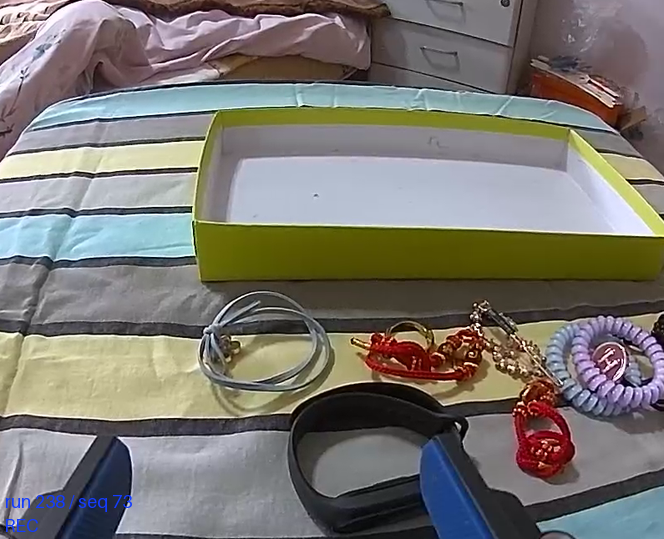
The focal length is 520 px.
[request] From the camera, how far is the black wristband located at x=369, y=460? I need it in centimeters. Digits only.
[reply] 18.1
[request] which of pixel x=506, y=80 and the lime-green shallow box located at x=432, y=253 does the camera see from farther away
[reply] pixel x=506, y=80
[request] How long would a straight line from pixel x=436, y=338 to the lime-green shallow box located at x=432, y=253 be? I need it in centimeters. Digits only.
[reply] 4.3
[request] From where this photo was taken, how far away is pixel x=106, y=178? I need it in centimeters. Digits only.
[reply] 32.7
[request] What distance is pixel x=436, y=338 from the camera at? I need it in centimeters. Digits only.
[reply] 23.3
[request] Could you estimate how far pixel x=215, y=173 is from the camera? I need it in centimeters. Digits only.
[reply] 32.1
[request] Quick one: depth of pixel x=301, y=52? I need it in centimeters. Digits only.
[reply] 106.6
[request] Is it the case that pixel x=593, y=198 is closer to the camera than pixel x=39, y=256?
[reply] no
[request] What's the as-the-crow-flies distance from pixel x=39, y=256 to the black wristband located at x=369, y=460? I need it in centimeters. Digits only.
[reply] 20.6
